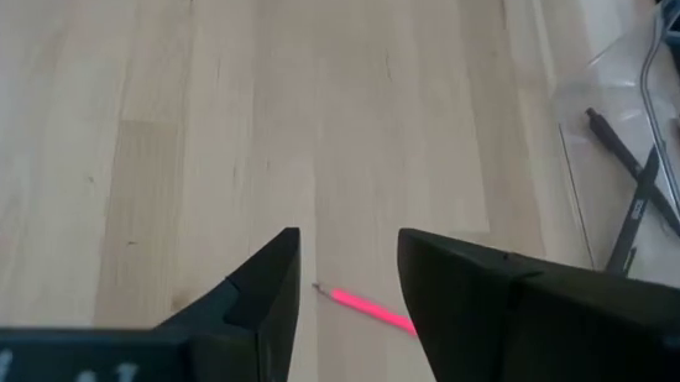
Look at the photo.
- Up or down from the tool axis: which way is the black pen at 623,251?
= down
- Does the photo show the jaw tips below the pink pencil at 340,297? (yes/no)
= no
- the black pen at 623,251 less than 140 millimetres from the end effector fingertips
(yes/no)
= no
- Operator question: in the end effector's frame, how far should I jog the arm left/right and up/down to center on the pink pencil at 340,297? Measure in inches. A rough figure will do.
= right by 1, down by 5
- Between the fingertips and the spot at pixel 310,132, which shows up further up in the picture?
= the spot at pixel 310,132
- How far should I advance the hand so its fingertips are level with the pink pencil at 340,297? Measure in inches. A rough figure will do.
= 5
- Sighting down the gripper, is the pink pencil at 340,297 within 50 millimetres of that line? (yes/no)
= no
